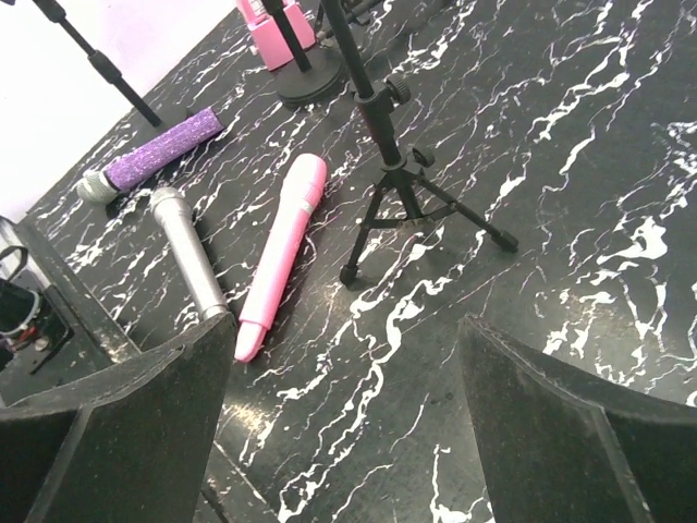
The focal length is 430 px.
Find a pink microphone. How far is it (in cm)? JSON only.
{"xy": [303, 184], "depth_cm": 46.3}
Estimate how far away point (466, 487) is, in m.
0.299
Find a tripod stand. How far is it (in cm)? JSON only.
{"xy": [405, 173], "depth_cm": 34.6}
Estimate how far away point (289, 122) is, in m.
0.594
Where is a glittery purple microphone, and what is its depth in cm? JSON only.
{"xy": [100, 185], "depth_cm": 62.4}
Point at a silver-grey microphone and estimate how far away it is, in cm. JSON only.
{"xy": [170, 207], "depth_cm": 52.7}
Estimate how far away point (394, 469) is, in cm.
32.3
